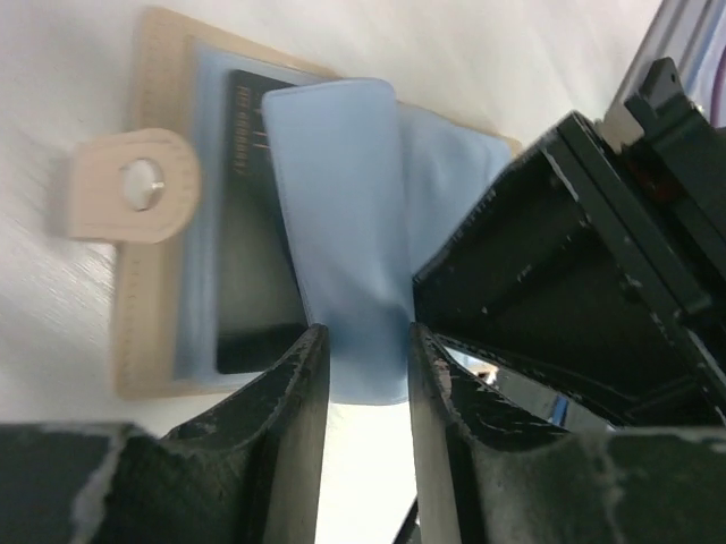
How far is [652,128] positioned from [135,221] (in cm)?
11.5

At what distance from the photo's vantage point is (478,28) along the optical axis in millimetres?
212

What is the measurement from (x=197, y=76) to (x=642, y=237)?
12.0cm

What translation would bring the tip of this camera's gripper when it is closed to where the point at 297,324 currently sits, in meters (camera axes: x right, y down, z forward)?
(-0.022, -0.003, 0.002)

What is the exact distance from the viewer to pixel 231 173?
0.457ft

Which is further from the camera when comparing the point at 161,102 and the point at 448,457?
the point at 161,102

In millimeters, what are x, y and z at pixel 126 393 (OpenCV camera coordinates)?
(-61, 32, 128)

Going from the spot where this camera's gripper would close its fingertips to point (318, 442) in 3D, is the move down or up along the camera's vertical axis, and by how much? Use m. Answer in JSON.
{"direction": "down", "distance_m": 0.019}

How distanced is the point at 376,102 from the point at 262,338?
0.253 feet

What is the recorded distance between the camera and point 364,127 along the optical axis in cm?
14.2

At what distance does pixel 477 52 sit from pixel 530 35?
1.78 inches

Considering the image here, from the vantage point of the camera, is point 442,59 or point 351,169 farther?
point 442,59

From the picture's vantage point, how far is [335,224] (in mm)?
142

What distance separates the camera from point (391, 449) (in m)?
0.186

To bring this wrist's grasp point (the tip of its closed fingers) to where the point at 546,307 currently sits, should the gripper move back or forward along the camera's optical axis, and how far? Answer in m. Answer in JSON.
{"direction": "back", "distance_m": 0.025}

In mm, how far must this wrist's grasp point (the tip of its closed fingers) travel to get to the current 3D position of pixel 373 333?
3

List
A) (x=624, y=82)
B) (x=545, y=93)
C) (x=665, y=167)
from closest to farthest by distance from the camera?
(x=665, y=167) < (x=545, y=93) < (x=624, y=82)

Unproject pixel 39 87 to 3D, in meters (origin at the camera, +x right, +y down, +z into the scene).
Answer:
(-0.076, -0.043, 0.115)

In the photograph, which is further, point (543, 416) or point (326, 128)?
point (543, 416)

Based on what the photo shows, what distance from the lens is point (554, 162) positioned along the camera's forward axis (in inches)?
4.29

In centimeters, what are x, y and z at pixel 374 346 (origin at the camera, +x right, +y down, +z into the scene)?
(0.4, 2.2, 14.8)

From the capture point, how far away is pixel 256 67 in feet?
0.485

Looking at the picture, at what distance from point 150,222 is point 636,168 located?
111 mm

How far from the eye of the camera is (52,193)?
117 millimetres

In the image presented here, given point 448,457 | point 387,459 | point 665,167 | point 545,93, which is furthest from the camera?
point 545,93

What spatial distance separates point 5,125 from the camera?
111mm
